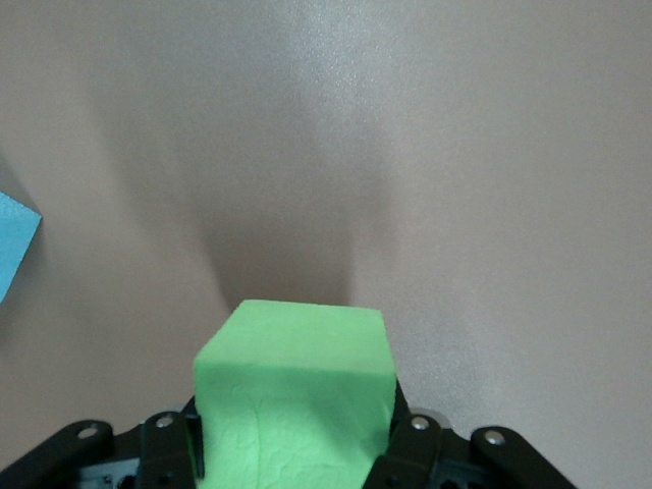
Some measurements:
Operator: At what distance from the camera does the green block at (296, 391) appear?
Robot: 0.115 metres
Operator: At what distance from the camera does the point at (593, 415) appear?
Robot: 0.219 metres
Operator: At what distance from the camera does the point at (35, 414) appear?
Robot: 0.240 metres
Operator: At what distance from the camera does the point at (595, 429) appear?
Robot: 0.220 metres
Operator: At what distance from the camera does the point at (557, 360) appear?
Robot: 0.215 metres
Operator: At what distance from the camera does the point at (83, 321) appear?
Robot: 0.228 metres
